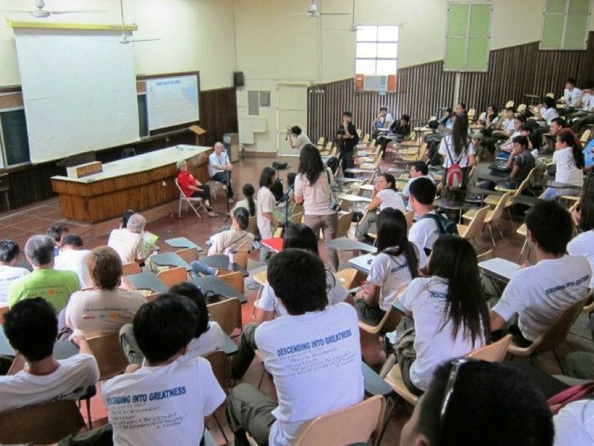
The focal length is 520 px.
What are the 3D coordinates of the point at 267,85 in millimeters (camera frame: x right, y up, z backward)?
(-855, 3981, -15043)

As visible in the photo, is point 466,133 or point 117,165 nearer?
point 466,133

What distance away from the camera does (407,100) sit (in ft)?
48.7

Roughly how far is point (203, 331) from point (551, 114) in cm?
1137

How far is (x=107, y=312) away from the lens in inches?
124

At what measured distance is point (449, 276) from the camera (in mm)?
2562

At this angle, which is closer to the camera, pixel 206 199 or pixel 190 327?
pixel 190 327

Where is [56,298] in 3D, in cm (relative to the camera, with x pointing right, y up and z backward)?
(-169, -53, -359)

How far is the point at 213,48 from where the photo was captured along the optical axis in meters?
14.3

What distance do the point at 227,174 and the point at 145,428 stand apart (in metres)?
8.39

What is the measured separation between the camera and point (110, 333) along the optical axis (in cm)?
313

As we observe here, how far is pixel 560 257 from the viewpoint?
3132mm

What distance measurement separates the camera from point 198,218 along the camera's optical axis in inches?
361

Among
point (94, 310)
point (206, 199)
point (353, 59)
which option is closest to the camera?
point (94, 310)

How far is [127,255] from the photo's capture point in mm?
5222

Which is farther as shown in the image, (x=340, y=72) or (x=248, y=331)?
(x=340, y=72)

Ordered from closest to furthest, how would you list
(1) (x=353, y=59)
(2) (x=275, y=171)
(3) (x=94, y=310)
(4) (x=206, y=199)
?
(3) (x=94, y=310), (2) (x=275, y=171), (4) (x=206, y=199), (1) (x=353, y=59)

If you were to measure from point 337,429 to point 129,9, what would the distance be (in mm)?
11414

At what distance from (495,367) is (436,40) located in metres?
14.6

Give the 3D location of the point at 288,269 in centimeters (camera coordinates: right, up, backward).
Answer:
(-4, -21, -229)

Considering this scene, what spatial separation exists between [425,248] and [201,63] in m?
10.9

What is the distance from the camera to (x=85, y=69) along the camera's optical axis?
10.0 meters

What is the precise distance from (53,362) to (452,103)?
46.8 feet
